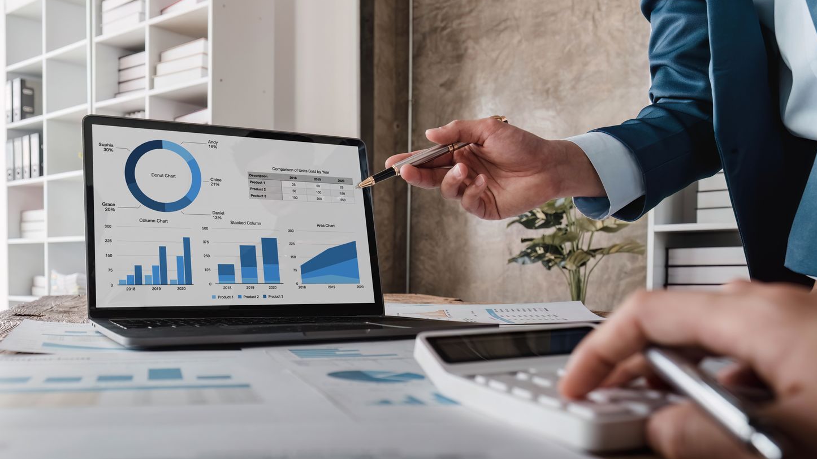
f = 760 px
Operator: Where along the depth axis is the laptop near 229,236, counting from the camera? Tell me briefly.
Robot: Somewhere near 726 millimetres.
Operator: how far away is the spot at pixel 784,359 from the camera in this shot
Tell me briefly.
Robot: Looks like 306 millimetres.
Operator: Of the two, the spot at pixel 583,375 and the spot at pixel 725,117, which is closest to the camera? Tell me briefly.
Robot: Pretty sure it's the spot at pixel 583,375.
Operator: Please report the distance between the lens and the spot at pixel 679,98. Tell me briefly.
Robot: The spot at pixel 679,98 sits about 802 millimetres away.
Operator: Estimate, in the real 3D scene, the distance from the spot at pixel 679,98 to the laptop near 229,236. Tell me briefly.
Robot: approx 488 millimetres
